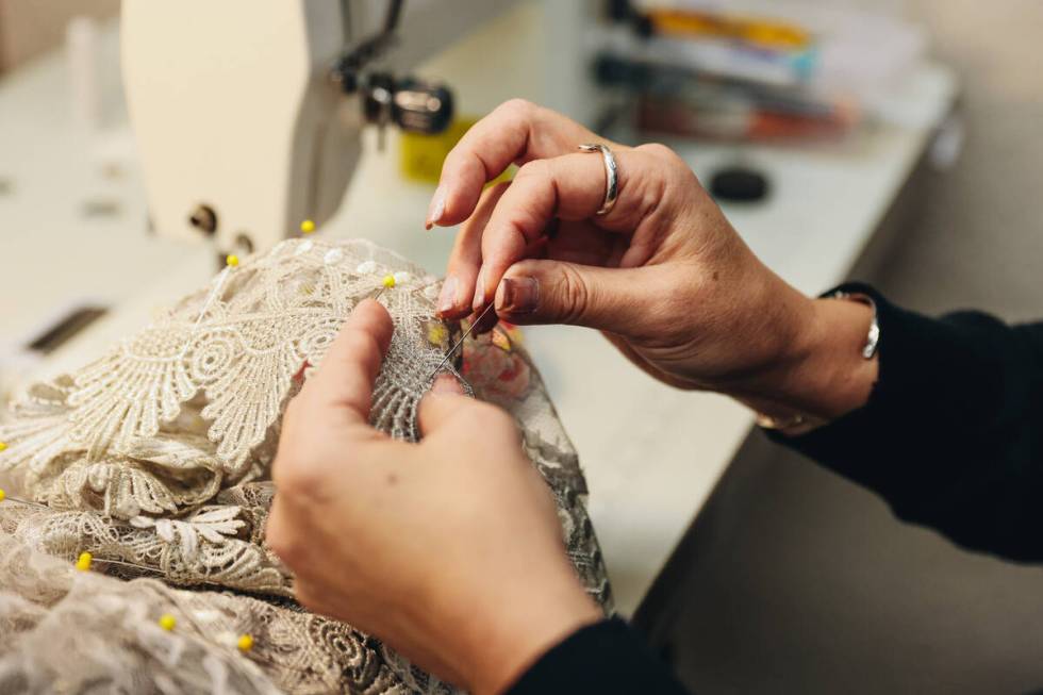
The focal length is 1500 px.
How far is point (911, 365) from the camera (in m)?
0.530
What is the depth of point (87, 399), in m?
0.441
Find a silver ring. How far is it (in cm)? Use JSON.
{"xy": [608, 176], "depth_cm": 45.9}
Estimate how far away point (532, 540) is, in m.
0.368
